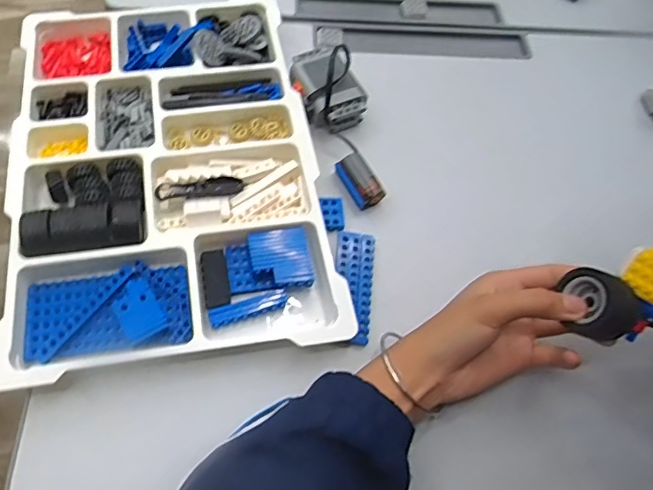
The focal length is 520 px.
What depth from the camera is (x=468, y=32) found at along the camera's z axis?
2.004 feet

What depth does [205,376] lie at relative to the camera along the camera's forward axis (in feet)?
1.350

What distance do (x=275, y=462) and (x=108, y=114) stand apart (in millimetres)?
336

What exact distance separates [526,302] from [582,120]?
12.71 inches

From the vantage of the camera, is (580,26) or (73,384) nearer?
(73,384)

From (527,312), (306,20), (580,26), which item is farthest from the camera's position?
(580,26)

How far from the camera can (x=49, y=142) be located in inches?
17.55

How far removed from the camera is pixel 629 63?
2.041 feet

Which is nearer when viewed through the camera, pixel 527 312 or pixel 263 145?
pixel 527 312

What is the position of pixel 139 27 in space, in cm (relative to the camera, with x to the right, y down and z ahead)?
(-20.0, -23.3, 51.1)

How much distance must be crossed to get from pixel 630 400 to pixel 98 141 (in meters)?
0.477

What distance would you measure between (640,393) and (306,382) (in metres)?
0.249

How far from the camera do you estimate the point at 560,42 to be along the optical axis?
2.016 ft

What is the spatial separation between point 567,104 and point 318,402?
0.438m

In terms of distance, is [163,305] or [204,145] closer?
[163,305]

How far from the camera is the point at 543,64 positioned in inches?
23.36

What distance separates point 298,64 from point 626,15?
41.1cm

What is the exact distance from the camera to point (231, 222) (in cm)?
42.8

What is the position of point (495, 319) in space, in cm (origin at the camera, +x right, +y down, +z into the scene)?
(11.0, 4.8, 37.4)

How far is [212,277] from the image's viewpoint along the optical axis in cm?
42.3

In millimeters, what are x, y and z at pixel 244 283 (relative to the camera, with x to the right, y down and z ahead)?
(-70, 31, 426)

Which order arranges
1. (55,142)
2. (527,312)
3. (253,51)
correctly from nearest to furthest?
(527,312)
(55,142)
(253,51)

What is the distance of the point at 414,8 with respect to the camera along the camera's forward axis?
598 mm
